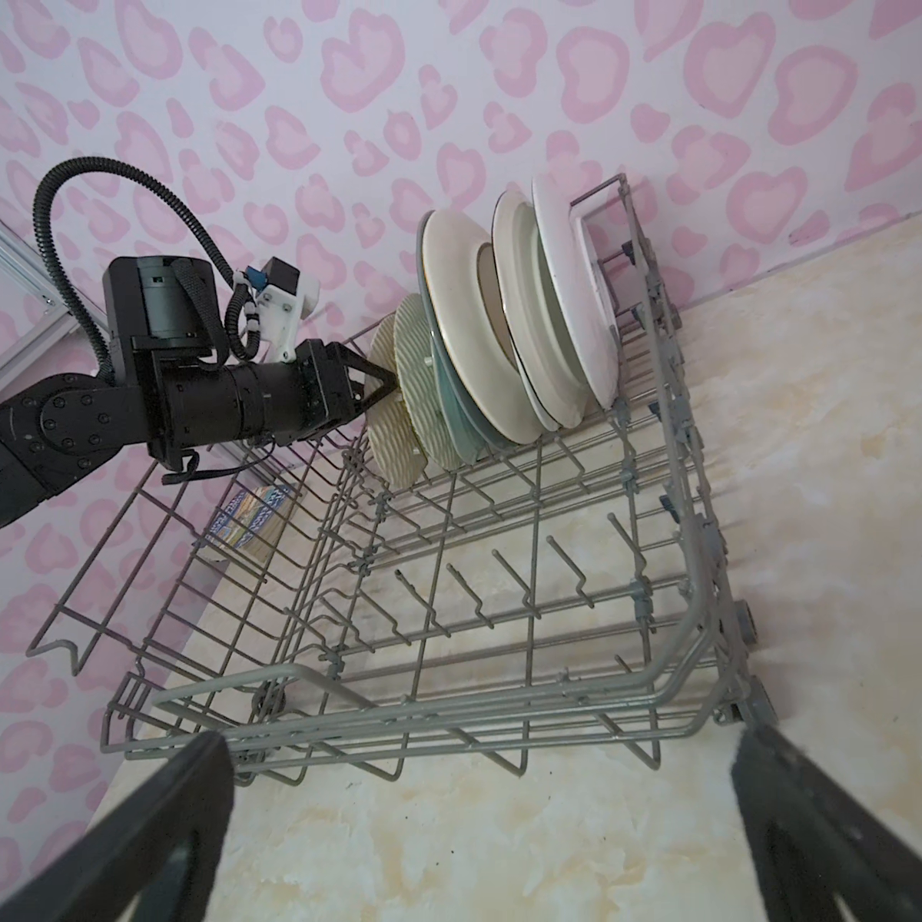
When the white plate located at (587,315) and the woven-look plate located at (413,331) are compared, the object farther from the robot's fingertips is the woven-look plate.
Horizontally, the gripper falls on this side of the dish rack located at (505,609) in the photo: left
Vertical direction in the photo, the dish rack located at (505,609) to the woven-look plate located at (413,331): up.
